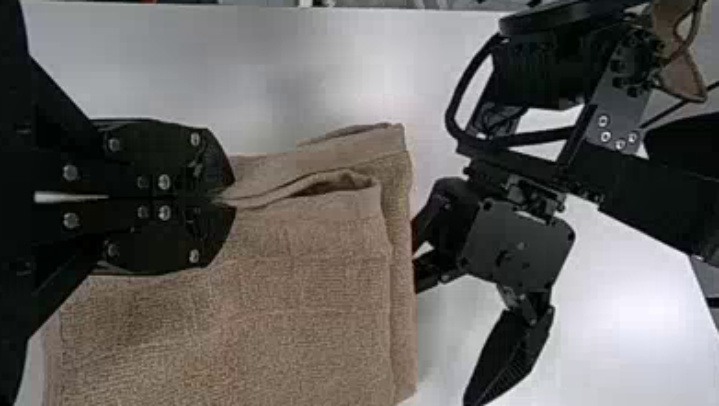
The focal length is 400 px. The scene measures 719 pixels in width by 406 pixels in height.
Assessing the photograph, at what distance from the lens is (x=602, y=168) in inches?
7.35

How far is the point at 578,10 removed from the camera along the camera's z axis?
0.686ft

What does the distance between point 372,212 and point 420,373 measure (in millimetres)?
156

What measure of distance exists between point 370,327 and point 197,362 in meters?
0.099

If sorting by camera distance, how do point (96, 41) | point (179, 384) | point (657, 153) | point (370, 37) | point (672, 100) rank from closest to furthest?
point (179, 384) → point (96, 41) → point (370, 37) → point (657, 153) → point (672, 100)

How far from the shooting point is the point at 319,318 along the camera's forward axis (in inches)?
9.52

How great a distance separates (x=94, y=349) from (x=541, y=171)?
251mm

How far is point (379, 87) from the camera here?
35.9 centimetres

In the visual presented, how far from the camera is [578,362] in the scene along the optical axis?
15.90 inches

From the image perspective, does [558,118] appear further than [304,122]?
Yes

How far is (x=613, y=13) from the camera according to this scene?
0.677ft

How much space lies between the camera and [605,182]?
18.3 centimetres

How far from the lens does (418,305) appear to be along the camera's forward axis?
327 millimetres

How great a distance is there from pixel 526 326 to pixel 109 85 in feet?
1.074

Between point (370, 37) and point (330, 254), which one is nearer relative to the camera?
point (330, 254)

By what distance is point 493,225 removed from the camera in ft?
0.756

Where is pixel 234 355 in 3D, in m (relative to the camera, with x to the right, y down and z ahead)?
(-0.072, 0.088, 0.231)

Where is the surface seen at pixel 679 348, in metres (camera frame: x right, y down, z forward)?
(0.407, 0.185, 0.499)

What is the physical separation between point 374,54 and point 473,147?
0.517ft

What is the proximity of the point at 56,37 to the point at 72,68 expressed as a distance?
0.022 m

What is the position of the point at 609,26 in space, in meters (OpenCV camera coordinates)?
(0.132, -0.094, 0.205)

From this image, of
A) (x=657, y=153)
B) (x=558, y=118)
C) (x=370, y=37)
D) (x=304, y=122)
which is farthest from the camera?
(x=657, y=153)

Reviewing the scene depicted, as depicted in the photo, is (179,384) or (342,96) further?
(342,96)
